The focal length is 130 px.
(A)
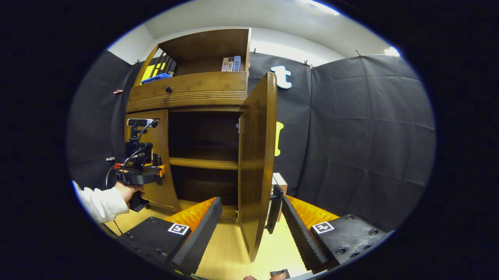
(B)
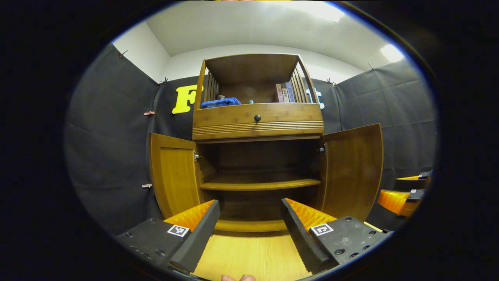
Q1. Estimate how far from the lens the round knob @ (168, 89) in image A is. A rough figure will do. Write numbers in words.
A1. thirty-four centimetres

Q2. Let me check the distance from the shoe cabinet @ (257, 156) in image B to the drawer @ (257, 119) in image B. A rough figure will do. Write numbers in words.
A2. forty-six centimetres

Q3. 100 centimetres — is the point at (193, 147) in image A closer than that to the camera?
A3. yes

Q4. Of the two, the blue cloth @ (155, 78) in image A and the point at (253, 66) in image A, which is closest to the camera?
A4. the blue cloth @ (155, 78) in image A

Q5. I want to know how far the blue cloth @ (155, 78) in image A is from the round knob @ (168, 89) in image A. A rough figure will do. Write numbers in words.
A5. nineteen centimetres

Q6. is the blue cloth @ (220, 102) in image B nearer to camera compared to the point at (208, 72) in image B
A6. yes

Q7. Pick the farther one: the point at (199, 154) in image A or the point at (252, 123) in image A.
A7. the point at (199, 154) in image A

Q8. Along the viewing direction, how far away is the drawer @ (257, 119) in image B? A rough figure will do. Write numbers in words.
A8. forty-seven centimetres

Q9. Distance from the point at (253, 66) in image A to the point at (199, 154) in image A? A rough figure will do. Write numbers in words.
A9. eighty-eight centimetres

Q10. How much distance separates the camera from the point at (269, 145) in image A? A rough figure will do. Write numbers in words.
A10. thirteen centimetres

